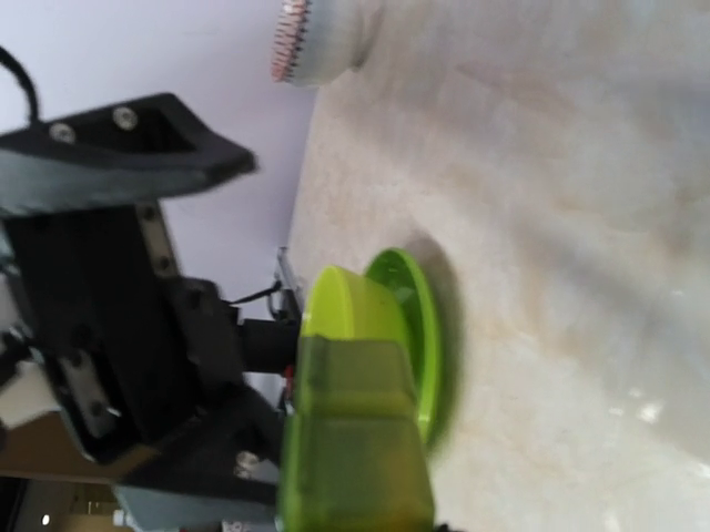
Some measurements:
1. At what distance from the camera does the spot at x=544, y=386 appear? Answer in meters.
Roughly 0.231 m.
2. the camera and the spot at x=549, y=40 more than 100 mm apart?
Yes.
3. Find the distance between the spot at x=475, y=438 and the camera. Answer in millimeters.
Roughly 277 mm.
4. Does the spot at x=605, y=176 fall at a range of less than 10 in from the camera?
Yes.
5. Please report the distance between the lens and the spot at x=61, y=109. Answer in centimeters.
Roughly 69.5 cm.
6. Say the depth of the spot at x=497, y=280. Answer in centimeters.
Roughly 27.5 cm.
